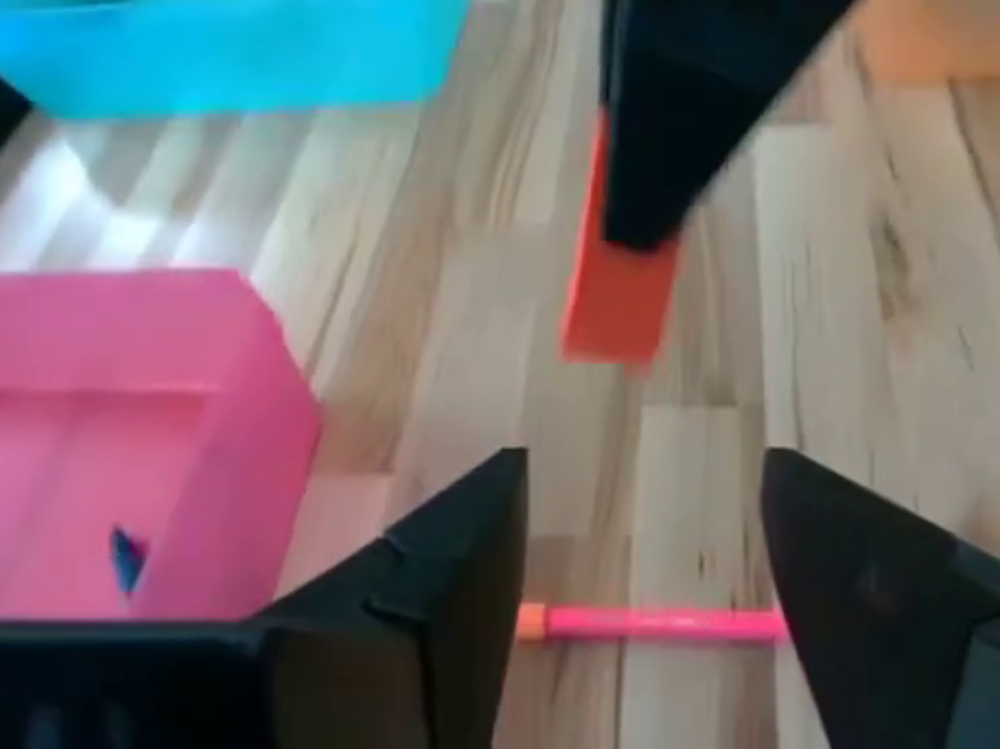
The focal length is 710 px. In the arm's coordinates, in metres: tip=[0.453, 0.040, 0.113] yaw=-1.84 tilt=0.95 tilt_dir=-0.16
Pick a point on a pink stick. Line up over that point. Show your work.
Pink stick: at (572, 620)
Spot straight below the gripper: (688, 658)
Error right in the image ≈ -0.034 m
Error up in the image ≈ 0.010 m
Image right, in the arm's axes = (cos(yaw), sin(yaw)) = (cos(-1.84), sin(-1.84)) = (-0.266, -0.964)
Image up, in the arm's axes = (-sin(yaw), cos(yaw)) = (0.964, -0.266)
Move = error right × image right + error up × image up = -0.034 × (-0.266, -0.964) + 0.010 × (0.964, -0.266) = (0.019, 0.030) m
Goal = tip + move = (0.453, 0.040) + (0.019, 0.030) = (0.472, 0.070) m
Distance to move = √(0.019² + 0.030²) = 0.036 m
Lined up already (within 0.02 m)? 0.036 ≥ 0.02, so no
